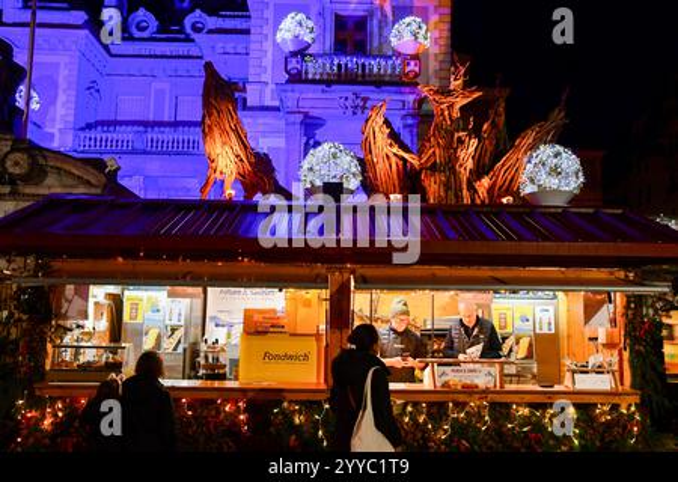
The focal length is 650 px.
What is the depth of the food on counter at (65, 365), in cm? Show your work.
Edge pixels: (50, 365), (77, 365)
Actual span ≈ 39.7 cm
Apparent span = 77 - 50 = 27 px
Depth = focal length * actual span / apparent span = 650 * 39.7 / 27 = 955.7 cm
